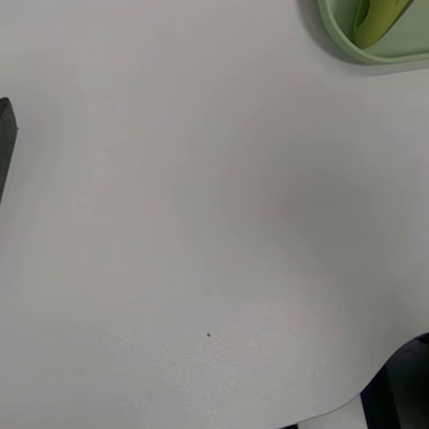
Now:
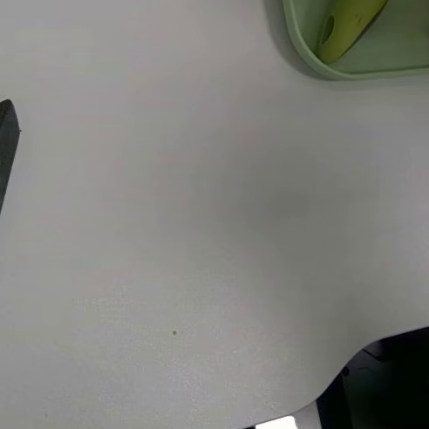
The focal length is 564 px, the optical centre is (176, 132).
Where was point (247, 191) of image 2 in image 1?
[280, 186]
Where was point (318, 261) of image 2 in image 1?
[357, 256]
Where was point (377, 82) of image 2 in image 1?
[418, 63]
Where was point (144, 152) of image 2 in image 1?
[171, 150]
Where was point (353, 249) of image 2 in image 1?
[394, 242]
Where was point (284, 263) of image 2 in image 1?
[321, 260]
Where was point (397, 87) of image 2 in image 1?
out of view
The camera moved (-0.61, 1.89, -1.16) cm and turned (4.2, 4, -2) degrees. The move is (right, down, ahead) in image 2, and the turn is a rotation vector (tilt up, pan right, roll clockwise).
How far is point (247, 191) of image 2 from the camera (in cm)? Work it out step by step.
Same point in image 1: (280, 186)
Lens distortion: small
With the camera's turn undone = (280, 186) rotated by (-4.2, -4, 2) degrees = (238, 230)
Shift in y = 230 - 191 = 39 px
Pixels from centre = 230 - 132 = 98 px
Depth = (focal length * move down - pixels from centre * move ahead) / shift = (564 * 1.89 - 98 * (-1.16)) / 39 = (1065.96 - (-113.68)) / 39 = 1179.64 / 39 = 30.2 cm
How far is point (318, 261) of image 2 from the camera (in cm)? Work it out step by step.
Same point in image 1: (357, 256)
Lens distortion: small
With the camera's turn undone = (357, 256) rotated by (-4.2, -4, 2) degrees = (312, 303)
Shift in y = 303 - 261 = 42 px
Pixels from centre = 303 - 132 = 171 px
Depth = (focal length * move down - pixels from centre * move ahead) / shift = (564 * 1.89 - 171 * (-1.16)) / 42 = (1065.96 - (-198.36)) / 42 = 1264.32 / 42 = 30.1 cm
